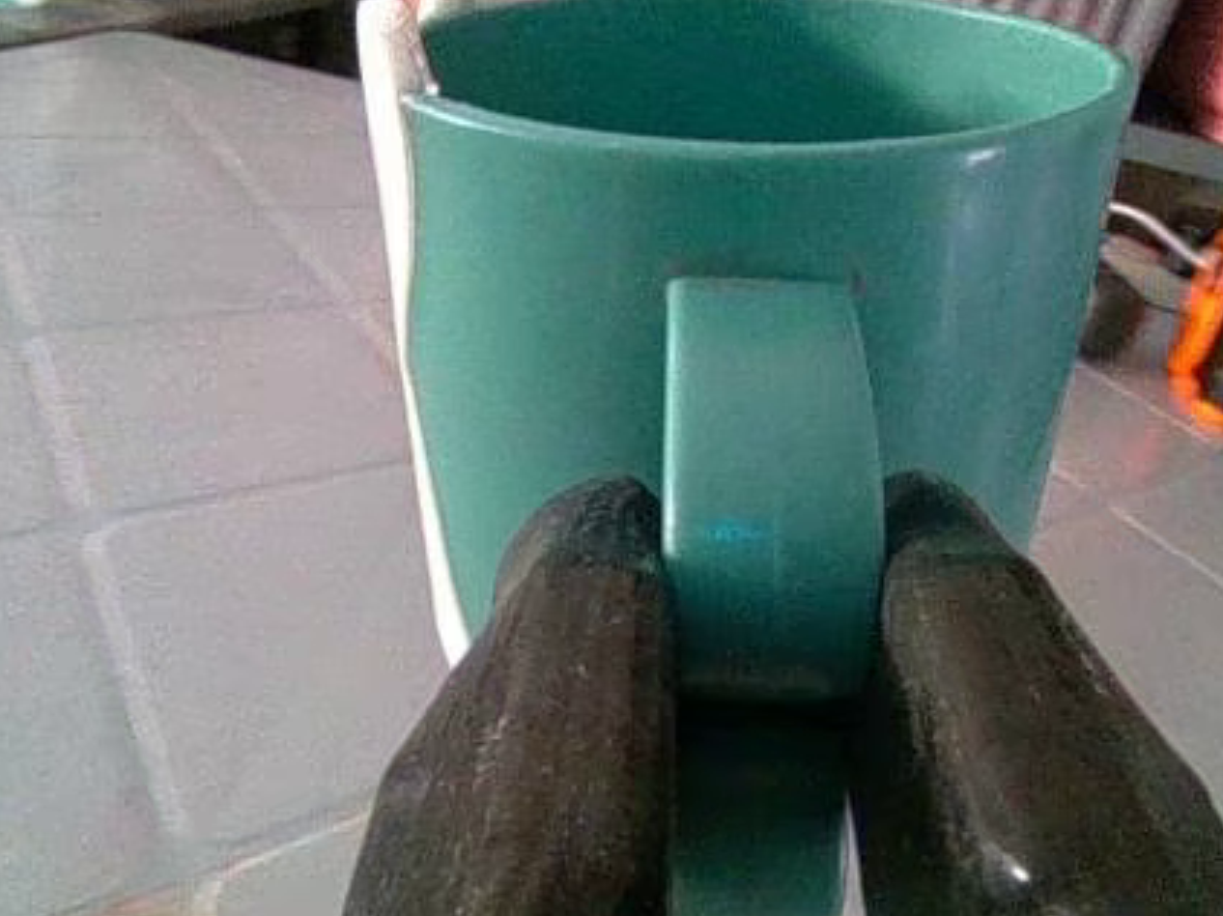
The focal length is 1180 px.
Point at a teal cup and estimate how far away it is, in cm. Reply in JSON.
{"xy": [746, 244], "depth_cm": 9.9}
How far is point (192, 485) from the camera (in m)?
0.31
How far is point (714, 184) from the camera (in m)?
0.10
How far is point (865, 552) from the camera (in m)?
0.08
